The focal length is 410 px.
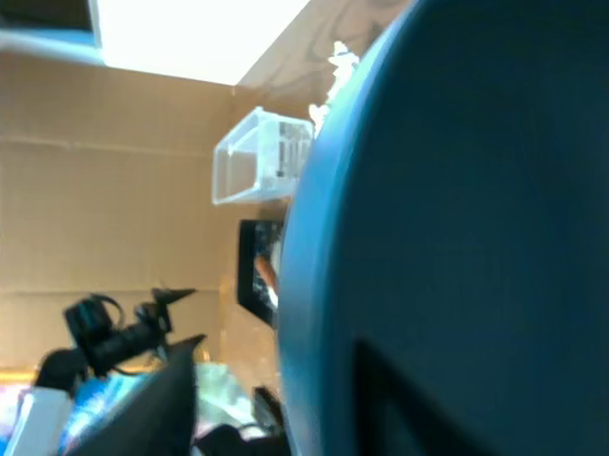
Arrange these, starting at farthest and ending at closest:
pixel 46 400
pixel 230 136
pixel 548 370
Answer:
pixel 230 136
pixel 46 400
pixel 548 370

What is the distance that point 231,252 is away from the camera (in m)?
1.09

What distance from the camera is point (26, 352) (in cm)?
101.7

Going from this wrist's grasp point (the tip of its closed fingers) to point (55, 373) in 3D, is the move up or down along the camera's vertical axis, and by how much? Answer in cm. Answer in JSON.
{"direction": "down", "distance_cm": 18.3}

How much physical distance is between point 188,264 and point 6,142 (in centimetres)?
56.8

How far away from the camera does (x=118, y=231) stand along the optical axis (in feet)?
3.58

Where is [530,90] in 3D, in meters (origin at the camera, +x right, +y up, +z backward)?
(0.071, 0.043, -0.135)

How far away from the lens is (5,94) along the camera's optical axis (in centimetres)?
98.5

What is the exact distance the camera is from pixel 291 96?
75.2cm

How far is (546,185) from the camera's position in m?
0.15

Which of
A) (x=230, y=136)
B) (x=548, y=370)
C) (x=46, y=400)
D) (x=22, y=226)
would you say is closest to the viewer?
(x=548, y=370)

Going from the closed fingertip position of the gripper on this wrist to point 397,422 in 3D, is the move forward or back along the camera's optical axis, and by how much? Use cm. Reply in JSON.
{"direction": "back", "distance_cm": 2.6}

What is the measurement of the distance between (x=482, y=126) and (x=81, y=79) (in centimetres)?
117.9

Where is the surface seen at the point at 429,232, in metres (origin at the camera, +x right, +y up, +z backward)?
(0.037, -0.001, -0.127)

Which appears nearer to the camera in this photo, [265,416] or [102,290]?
[265,416]

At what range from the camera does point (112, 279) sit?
3.577 feet

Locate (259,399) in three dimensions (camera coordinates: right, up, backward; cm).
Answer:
(-9.2, -34.6, -82.4)

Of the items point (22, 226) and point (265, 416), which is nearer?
point (265, 416)

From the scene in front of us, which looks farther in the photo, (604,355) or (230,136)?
(230,136)

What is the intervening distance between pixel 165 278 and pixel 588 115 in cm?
112.5

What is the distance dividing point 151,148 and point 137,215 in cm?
19.1

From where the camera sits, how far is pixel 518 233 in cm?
14.3

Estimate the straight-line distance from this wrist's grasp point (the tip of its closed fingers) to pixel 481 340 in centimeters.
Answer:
7.5

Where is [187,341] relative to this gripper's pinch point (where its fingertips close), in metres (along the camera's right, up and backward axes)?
(-0.223, -0.189, -0.698)

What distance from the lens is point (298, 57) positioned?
0.73 meters

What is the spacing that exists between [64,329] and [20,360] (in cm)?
13.0

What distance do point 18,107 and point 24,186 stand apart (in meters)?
0.21
